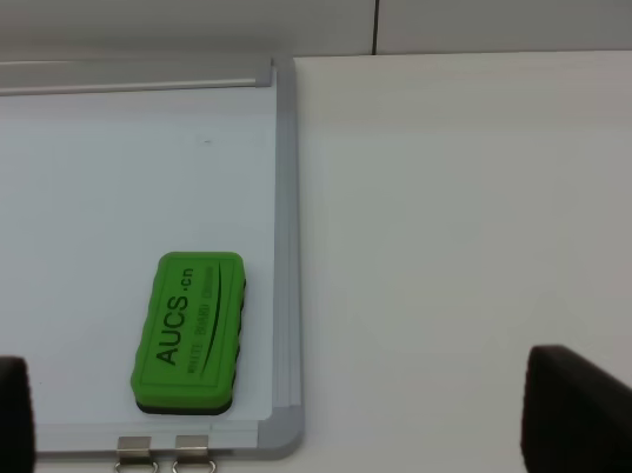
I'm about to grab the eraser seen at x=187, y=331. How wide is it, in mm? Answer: 57 mm
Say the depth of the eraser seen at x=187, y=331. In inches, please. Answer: 16.6 in
